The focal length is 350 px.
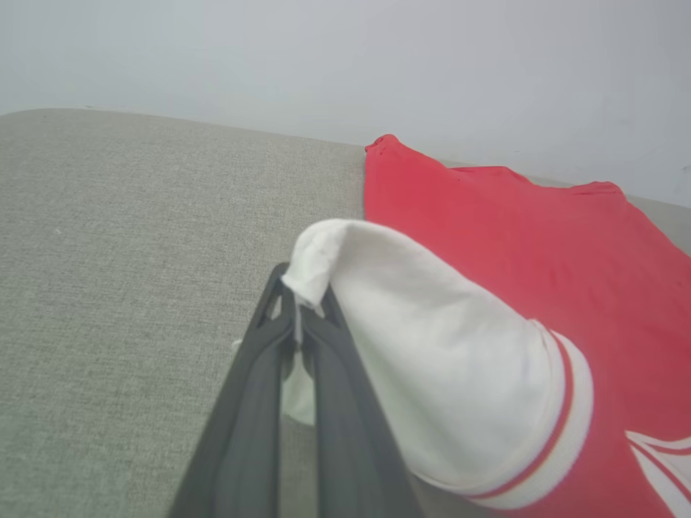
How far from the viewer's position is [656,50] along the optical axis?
0.57 metres

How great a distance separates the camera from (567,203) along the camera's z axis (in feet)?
1.32

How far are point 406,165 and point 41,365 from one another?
334 mm

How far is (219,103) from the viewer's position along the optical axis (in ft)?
1.82

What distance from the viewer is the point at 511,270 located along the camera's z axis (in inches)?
11.13

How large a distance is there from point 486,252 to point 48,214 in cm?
32.5

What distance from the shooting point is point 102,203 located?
239 millimetres

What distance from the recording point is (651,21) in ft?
1.78

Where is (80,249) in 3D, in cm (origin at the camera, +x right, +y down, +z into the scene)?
(-16.6, -0.6, 20.3)

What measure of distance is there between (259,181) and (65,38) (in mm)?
465

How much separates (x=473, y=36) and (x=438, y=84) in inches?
3.17

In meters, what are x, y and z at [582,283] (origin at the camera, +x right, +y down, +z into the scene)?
(0.185, 0.019, 0.291)

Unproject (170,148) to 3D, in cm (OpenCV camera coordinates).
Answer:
(-17.3, -11.0, 32.9)

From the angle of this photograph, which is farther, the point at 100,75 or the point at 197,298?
the point at 100,75

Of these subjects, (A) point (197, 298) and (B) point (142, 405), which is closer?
(B) point (142, 405)

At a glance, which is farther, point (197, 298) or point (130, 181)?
point (130, 181)

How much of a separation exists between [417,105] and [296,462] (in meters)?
0.58

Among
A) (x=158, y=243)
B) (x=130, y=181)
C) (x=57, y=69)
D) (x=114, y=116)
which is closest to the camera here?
(x=158, y=243)

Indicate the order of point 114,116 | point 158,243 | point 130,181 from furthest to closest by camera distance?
point 114,116 > point 130,181 > point 158,243

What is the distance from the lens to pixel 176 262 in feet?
0.70

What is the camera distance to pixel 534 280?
0.28 meters

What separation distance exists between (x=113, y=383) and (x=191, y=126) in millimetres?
336

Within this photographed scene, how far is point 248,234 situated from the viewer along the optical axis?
248mm
